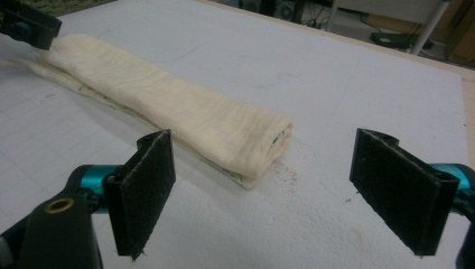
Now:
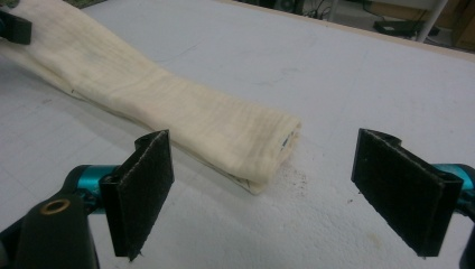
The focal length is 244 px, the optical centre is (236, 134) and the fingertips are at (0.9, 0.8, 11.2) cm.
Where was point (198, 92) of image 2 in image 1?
[198, 92]
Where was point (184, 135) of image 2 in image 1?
[181, 128]
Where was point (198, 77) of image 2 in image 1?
[197, 79]
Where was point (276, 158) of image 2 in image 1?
[266, 154]
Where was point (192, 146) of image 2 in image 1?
[188, 139]
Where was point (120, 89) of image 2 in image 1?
[125, 83]
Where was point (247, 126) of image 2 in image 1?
[241, 124]
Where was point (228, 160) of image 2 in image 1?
[221, 154]
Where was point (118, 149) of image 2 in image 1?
[120, 141]
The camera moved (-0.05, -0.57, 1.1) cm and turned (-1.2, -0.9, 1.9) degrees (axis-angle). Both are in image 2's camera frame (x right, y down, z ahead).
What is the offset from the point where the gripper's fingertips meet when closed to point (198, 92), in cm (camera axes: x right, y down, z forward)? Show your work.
In image 1: (198, 92)
Lens distortion: small
With the camera's turn undone = (198, 92) rotated by (1.2, 0.9, -1.9) degrees = (200, 88)
Shift in y = 88 - 92 = -4 px, too small to triangulate
Depth by eye ~ 23.3 cm
Right of the camera = (x - centre x) * depth / focal length = (198 - 236) * 23.3 / 244 = -3.6 cm
Down from the camera = (y - centre y) * depth / focal length = (92 - 134) * 23.3 / 244 = -4.0 cm
From the fingertips = (right, down, depth) - fingertips = (-3.6, -4.0, 23.3) - (0.9, 0.8, 11.2) = (-4.5, -4.8, 12.1) cm
Would closing now pinch that exact spot? no
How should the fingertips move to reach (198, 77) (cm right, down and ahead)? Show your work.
In image 1: (197, 79)
Lens distortion: small
With the camera's turn undone = (197, 79) rotated by (1.2, 0.9, -1.9) degrees = (199, 75)
Shift in y = 75 - 77 = -2 px, too small to triangulate
Depth by eye ~ 27.2 cm
Right of the camera = (x - centre x) * depth / focal length = (198 - 236) * 27.2 / 244 = -4.2 cm
Down from the camera = (y - centre y) * depth / focal length = (77 - 134) * 27.2 / 244 = -6.4 cm
From the fingertips = (right, down, depth) - fingertips = (-4.2, -6.4, 27.2) - (0.9, 0.8, 11.2) = (-5.1, -7.2, 16.0) cm
Would closing now pinch that exact spot? no
